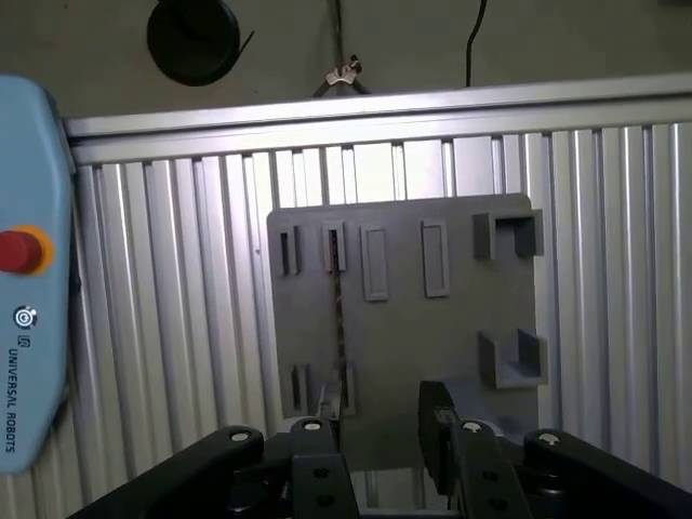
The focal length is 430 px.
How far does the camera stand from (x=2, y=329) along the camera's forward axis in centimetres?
31.0

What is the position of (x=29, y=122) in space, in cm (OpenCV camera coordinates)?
(-22.6, -10.1, 30.1)

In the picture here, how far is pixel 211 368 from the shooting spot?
0.346 meters

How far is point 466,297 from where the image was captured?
336mm

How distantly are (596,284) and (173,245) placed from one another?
1.121 ft

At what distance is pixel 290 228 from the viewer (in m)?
0.314

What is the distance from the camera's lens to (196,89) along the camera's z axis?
1.111 m

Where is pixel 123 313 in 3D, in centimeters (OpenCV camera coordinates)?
(-18.0, 4.0, 34.3)

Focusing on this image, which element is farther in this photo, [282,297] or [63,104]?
[63,104]

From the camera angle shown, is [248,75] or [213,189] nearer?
[213,189]

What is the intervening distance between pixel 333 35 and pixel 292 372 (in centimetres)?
102.2

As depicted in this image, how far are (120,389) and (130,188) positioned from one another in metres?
0.165

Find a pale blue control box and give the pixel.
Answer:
[27,314]

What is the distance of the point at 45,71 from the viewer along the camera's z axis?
1113 millimetres

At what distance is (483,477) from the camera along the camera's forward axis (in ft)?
0.289

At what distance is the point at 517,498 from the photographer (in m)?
0.080

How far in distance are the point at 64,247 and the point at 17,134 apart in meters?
0.085

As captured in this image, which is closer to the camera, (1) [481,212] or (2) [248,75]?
(1) [481,212]
